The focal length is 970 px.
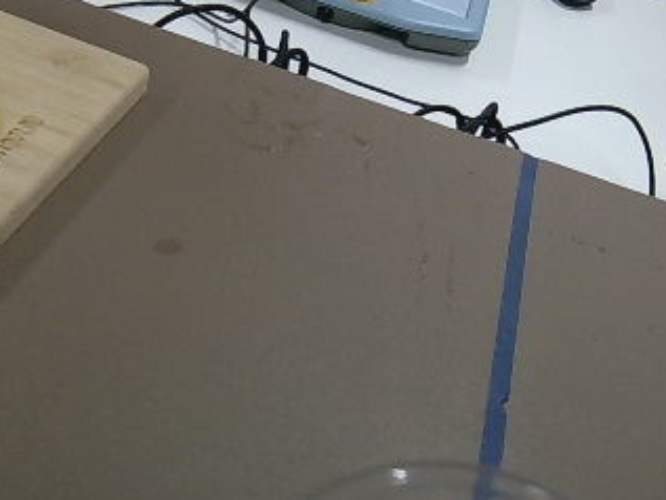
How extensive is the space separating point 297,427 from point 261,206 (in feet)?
0.473

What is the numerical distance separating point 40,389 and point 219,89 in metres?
0.253

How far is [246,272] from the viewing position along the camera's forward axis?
47.0 cm

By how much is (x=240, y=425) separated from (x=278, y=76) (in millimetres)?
281

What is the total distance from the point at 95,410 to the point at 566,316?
246 mm

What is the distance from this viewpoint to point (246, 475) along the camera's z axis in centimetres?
38.1

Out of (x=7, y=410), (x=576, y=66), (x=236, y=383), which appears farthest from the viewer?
(x=576, y=66)

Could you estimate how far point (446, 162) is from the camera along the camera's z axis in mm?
587

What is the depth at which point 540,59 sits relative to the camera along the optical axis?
38.41 inches

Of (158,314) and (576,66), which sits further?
(576,66)

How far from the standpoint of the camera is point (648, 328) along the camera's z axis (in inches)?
20.23

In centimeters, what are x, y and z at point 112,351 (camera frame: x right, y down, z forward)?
(-9.2, 4.2, 41.1)

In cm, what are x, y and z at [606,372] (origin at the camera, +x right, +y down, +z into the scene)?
(13.4, 6.0, 48.0)

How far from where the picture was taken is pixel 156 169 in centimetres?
51.1

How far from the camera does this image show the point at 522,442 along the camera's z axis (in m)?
0.430

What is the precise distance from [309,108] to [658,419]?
0.271 metres

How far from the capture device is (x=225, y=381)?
414 millimetres

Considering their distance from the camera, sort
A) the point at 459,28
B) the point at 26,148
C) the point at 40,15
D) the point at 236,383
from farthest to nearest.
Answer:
the point at 459,28, the point at 40,15, the point at 26,148, the point at 236,383

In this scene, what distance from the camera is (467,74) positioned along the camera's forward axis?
0.905 meters

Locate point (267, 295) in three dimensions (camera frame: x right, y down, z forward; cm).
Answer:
(-3.1, 2.1, 46.1)

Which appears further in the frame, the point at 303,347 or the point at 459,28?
the point at 459,28

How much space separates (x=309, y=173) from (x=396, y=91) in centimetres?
32.7

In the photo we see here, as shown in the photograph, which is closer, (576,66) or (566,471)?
(566,471)
